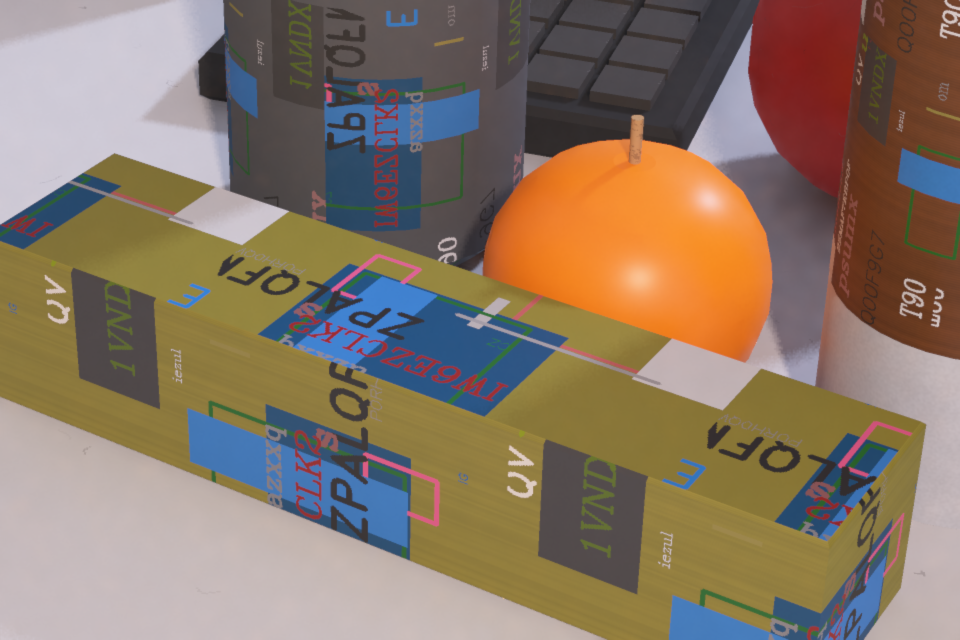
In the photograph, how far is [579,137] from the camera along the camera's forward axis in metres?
0.588

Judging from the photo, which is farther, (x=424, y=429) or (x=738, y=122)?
(x=738, y=122)

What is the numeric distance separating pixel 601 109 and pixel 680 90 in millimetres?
24

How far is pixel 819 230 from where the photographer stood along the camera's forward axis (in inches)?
22.33

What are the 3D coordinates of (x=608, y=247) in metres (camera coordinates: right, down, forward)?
(0.026, -0.014, 0.462)

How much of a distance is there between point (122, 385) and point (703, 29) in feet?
0.743

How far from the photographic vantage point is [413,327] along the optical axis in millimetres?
450

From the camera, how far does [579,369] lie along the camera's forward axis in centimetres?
43.9

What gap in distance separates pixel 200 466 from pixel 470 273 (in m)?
0.068

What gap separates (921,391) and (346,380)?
4.44 inches

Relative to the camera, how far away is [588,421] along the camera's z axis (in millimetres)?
425

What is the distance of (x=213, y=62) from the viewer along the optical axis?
0.610 metres

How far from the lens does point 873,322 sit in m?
0.454

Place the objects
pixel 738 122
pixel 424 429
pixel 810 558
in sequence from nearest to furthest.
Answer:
pixel 810 558
pixel 424 429
pixel 738 122

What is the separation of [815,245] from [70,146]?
0.628 ft

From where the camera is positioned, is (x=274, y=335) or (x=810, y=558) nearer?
(x=810, y=558)

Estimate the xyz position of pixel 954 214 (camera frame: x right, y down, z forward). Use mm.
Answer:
(88, -20, 431)

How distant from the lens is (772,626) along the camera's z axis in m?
0.410

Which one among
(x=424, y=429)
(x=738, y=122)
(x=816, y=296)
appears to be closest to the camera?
(x=424, y=429)

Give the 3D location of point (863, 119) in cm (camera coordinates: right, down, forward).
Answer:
(7.3, -3.8, 44.2)

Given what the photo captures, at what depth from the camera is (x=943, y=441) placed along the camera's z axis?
0.456 metres

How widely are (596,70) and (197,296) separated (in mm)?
183
